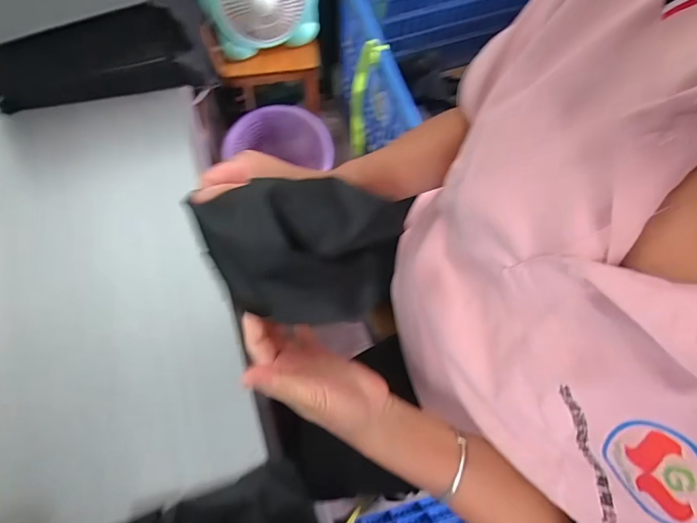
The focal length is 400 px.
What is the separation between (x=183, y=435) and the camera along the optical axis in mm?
454

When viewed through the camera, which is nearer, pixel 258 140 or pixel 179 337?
pixel 179 337

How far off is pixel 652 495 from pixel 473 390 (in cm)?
13.6

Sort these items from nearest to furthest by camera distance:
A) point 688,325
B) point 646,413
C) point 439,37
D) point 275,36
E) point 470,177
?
point 688,325
point 646,413
point 470,177
point 275,36
point 439,37

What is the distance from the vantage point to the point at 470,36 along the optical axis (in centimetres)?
128.2

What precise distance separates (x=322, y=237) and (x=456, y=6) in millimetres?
1180

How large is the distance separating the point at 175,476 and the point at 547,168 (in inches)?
18.48

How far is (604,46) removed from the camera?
21.7 centimetres

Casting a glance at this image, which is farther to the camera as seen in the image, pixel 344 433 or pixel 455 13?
pixel 455 13

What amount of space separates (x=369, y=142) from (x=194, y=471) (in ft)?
3.251

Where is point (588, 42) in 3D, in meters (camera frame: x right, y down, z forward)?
(0.127, -0.117, 0.223)

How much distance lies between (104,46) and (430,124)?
38.2cm

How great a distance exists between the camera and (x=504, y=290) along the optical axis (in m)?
0.290

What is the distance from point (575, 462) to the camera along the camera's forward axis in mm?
241

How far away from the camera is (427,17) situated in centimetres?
115.9

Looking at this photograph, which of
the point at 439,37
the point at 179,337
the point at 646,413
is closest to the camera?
the point at 646,413

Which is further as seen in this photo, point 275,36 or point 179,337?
point 275,36

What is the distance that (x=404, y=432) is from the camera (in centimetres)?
33.1

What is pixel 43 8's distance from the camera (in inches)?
18.46

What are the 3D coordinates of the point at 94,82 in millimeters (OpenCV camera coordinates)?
(-323, -227, 477)

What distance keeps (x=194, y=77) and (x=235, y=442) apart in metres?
0.478

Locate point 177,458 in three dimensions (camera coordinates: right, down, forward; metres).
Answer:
(-0.198, 0.227, 0.440)

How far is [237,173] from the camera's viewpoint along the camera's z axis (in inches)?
13.62
